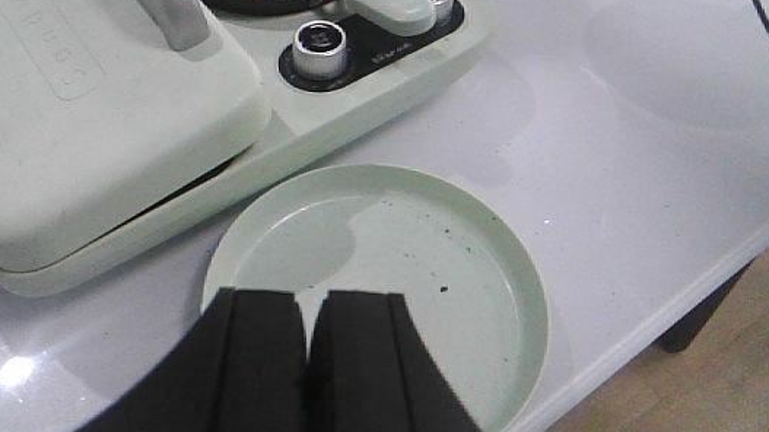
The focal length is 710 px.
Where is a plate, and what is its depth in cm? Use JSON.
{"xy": [384, 228], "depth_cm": 43.1}
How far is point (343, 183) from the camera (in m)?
0.441
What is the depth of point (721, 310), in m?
1.272
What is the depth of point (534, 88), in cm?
50.9
